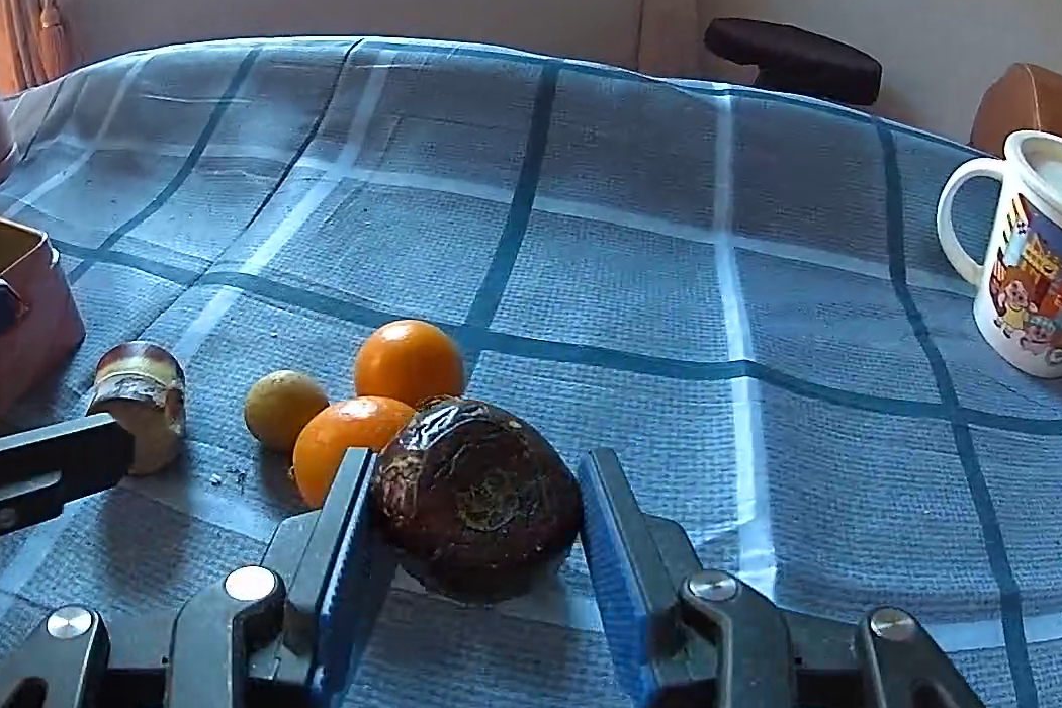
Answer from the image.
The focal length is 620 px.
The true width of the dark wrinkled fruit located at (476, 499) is 1.4in.
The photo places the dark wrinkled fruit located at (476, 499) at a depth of 4.0in.
